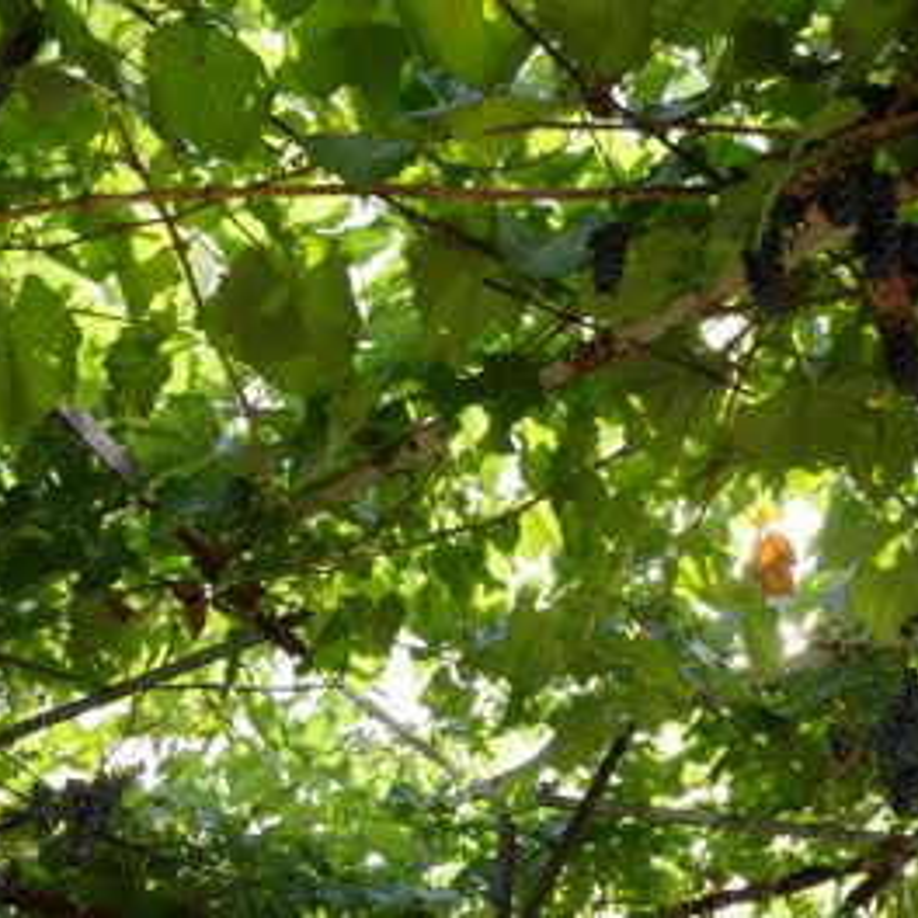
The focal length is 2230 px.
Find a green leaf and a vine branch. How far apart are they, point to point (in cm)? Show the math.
Green leaf: pixel (286, 321), depth ≈ 157.0 cm
Vine branch: pixel (721, 822), depth ≈ 277.9 cm
Difference across the image ≈ 62.3 cm
Depth difference = 277.9 - 157.0 = 120.9 cm
Distance = √(difference across the image² + depth difference²) = √(62.3² + 120.9²) = 136.0 cm
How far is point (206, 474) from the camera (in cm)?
196.2
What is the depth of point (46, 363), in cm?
159.8
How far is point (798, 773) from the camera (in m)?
2.927
